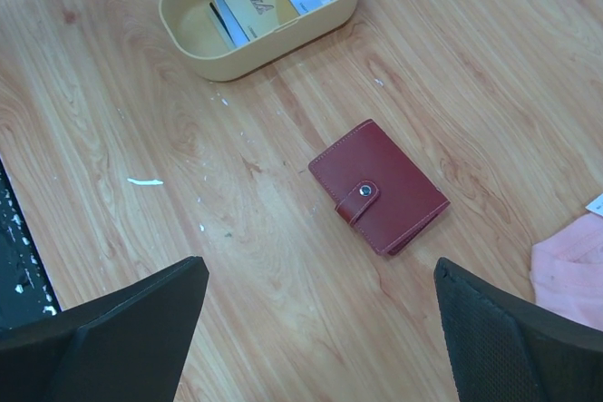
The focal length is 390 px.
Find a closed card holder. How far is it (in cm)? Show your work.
Position in the image: (398, 194)
Edges: (334, 143), (418, 232)
Apparent size = √((418 - 334)² + (232 - 143)²) = 122 px
Actual size ≈ 10.7 cm
Depth = focal length × actual size / apparent size = 390 × 10.7 / 122 = 34.2 cm
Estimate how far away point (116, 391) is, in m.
0.091
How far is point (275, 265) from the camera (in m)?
0.341
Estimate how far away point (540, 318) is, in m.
0.088
